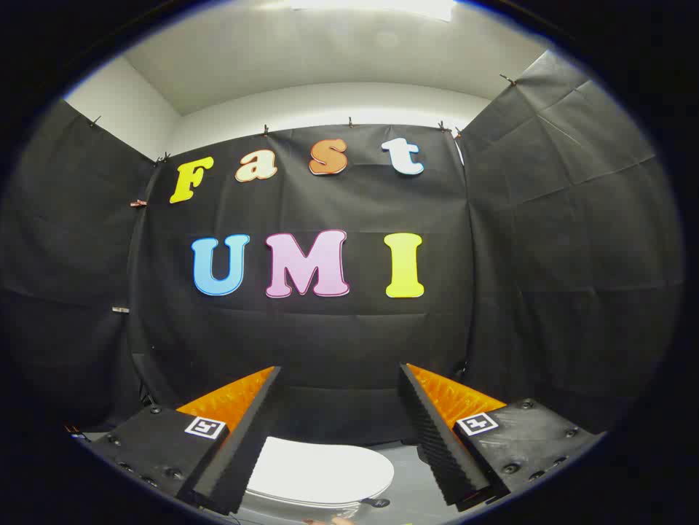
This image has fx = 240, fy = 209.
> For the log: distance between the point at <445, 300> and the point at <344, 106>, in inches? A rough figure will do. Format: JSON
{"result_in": 61}
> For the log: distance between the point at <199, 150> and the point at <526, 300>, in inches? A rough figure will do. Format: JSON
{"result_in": 78}
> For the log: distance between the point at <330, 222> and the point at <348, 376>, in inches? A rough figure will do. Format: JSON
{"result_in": 29}
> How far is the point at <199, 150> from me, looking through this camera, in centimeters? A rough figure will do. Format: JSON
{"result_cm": 119}
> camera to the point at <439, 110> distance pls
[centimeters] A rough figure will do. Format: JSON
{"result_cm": 132}
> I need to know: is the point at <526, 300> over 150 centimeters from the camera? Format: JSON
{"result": false}
